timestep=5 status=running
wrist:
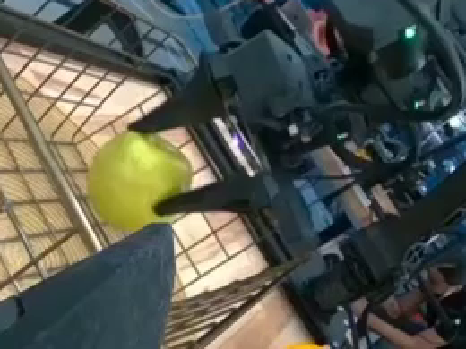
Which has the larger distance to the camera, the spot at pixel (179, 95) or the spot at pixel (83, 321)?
The spot at pixel (179, 95).
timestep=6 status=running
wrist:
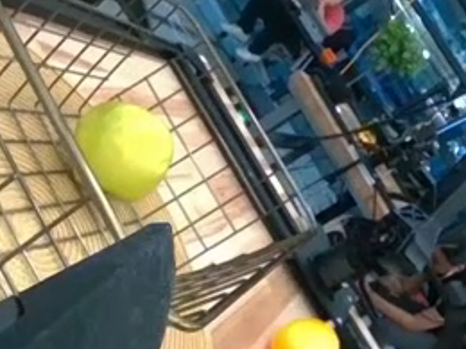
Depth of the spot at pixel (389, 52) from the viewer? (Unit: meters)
2.869 m.
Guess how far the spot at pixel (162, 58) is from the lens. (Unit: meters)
0.754 m.
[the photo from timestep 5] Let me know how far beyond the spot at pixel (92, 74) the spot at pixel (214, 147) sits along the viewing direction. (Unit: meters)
0.164 m.
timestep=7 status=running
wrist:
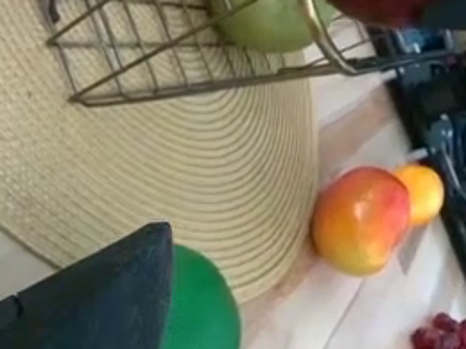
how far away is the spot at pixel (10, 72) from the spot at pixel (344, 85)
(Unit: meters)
0.385 m.
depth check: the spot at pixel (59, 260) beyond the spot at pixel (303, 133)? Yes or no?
No.
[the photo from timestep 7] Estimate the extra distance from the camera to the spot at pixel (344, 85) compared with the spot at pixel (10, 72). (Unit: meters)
0.327 m.
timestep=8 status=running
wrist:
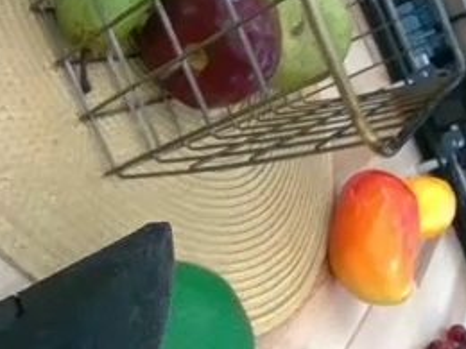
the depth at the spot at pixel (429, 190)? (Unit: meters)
0.536 m.
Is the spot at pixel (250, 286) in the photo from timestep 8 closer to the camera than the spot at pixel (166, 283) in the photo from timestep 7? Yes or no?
No.
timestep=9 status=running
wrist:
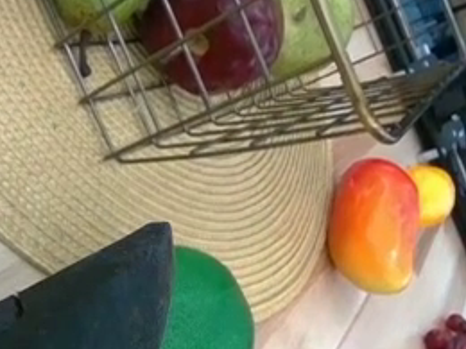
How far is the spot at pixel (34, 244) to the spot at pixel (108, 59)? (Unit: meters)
0.101 m.
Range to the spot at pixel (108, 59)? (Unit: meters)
0.284 m.
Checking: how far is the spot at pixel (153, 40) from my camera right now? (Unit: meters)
0.283 m.
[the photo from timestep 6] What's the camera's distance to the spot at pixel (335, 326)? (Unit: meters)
0.737 m.
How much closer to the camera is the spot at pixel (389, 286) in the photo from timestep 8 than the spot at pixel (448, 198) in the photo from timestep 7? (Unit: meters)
0.330 m.
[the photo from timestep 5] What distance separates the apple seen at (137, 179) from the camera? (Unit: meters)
0.399 m.
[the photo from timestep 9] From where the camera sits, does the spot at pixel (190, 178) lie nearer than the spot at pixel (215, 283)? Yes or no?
No.
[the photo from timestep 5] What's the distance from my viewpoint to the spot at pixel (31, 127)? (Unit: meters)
0.214 m.
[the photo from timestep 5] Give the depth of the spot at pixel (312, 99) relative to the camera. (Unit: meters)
0.354 m.
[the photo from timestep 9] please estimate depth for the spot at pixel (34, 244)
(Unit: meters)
0.223 m.
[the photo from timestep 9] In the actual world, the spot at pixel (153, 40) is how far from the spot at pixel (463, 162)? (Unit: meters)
0.557 m.
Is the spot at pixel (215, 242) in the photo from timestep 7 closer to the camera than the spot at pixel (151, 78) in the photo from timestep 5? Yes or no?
Yes.
